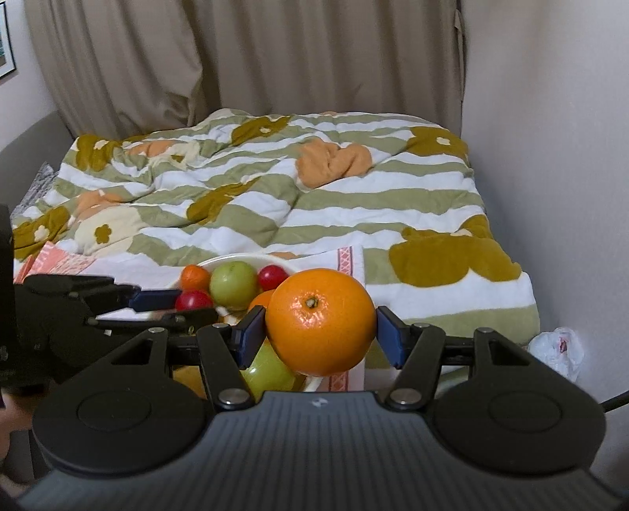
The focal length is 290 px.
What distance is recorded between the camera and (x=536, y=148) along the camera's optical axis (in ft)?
1.869

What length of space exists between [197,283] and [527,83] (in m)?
0.852

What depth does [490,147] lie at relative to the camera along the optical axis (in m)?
0.841

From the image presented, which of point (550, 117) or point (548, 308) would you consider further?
point (548, 308)

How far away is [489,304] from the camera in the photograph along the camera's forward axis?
37.0cm

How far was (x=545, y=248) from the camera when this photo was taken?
571 millimetres

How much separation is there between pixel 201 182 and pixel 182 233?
0.205 m

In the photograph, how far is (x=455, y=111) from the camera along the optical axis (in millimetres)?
1064

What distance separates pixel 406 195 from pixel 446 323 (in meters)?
0.391

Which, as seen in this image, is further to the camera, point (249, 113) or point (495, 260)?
point (249, 113)

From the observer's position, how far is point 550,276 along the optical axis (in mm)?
547

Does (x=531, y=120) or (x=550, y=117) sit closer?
(x=550, y=117)

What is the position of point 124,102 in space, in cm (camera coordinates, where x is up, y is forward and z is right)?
(70.1, 111.5, -97.4)

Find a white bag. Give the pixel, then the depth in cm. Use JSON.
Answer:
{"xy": [558, 350], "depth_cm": 43.0}

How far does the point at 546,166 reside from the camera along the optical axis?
0.540 metres

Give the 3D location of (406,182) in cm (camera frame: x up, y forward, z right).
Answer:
(15.5, 72.9, 23.0)

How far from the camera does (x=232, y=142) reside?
1032 millimetres

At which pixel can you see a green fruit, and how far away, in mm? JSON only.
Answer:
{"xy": [267, 372], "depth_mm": 204}

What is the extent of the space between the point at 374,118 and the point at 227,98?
0.700 meters
